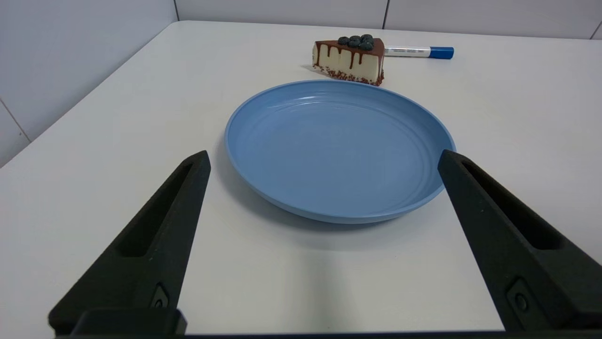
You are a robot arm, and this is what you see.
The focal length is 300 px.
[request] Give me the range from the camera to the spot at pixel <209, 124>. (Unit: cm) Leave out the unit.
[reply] 32.0
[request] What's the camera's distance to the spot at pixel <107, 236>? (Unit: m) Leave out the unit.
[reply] 0.211
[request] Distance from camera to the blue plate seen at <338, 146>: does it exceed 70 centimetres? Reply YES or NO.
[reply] NO.
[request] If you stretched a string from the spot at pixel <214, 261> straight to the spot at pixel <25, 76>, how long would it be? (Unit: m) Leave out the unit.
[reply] 0.271
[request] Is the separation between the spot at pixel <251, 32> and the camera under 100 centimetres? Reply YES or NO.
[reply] YES.
